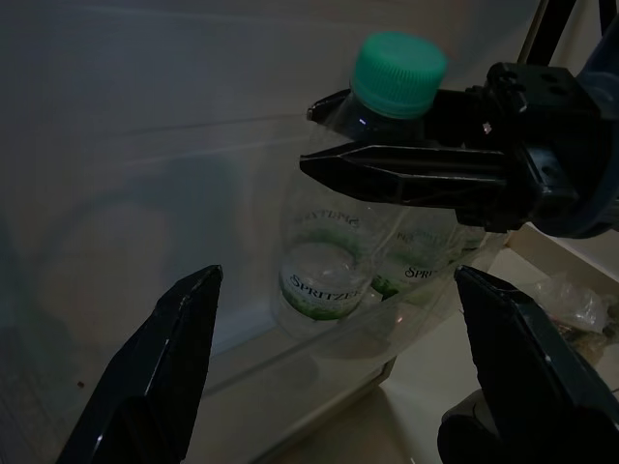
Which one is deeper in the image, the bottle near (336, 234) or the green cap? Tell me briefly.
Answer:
The bottle, I'd say.
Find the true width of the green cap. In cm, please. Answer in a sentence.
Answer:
I'd put it at 2.8 centimetres.
